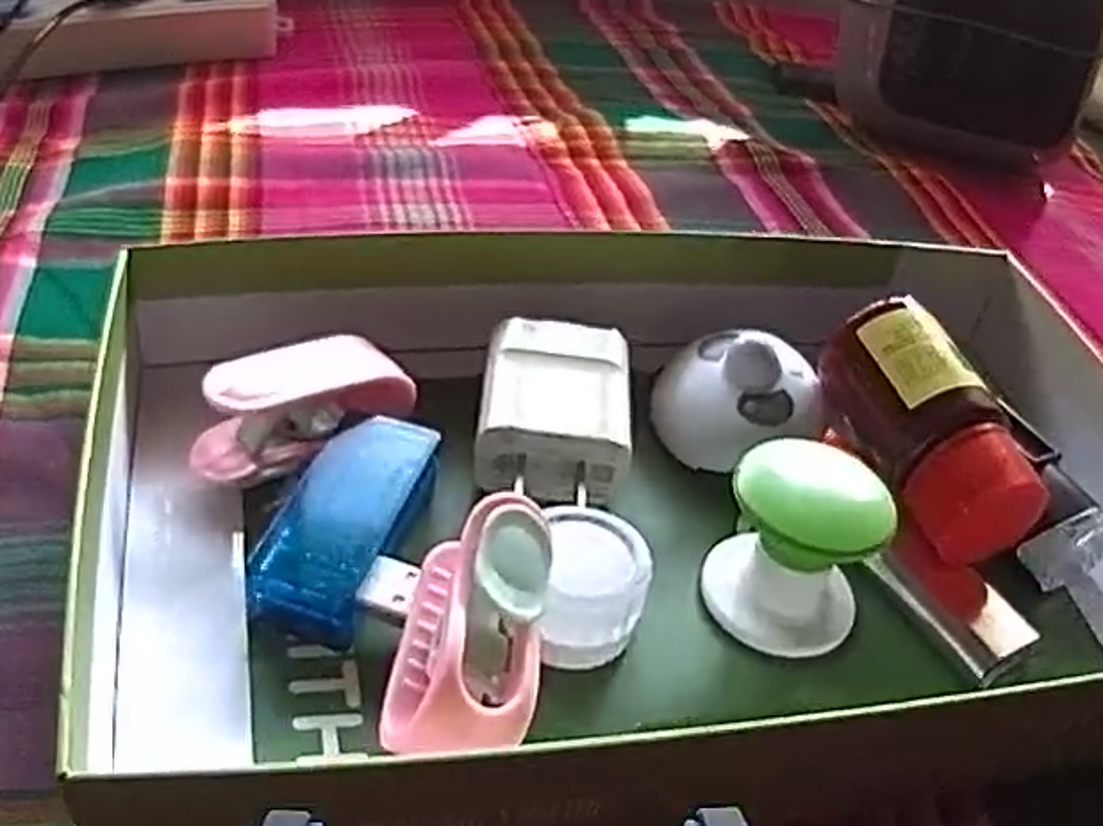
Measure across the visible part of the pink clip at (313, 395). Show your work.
Physical span ≈ 4.6 cm
Edges: (199, 437), (397, 365)
Span in pixels = √((397 − 199)² + (437 − 365)²) = 211 px
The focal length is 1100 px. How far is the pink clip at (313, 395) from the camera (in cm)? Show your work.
Depth = focal length × physical span / span in pixels = 1100 × 4.6 / 211 = 24.0 cm
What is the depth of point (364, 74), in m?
0.414
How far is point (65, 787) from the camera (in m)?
0.143
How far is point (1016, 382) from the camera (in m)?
0.288
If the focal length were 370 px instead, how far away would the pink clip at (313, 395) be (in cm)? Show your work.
Depth = focal length × physical span / span in pixels = 370 × 4.6 / 211 = 8.1 cm
